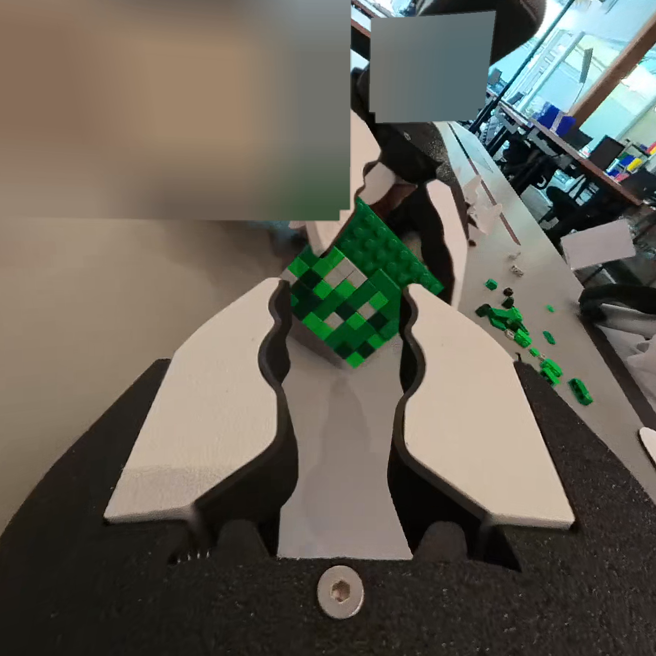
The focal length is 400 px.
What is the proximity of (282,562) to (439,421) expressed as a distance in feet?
0.126

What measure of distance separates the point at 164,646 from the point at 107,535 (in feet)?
0.069

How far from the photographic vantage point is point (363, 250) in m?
0.188

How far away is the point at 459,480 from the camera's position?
6.7 centimetres

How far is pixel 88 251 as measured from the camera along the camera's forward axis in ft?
0.646

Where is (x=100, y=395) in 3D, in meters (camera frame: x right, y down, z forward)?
(-0.085, 0.025, 0.155)

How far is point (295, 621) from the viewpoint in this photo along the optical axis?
4.8 centimetres

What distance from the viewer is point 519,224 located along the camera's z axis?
865 mm

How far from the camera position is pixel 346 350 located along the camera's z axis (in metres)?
0.203

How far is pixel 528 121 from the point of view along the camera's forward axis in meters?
3.576

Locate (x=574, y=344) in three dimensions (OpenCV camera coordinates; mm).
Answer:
(278, 17, 438)

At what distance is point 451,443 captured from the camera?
0.073 m

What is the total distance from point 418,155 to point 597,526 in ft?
0.703

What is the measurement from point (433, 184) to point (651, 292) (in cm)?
41.3

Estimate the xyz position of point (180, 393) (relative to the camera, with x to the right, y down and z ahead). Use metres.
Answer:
(-0.030, 0.013, 0.084)

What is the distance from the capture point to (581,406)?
0.348 metres

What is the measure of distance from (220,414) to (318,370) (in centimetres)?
14.0

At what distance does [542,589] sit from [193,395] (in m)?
0.067
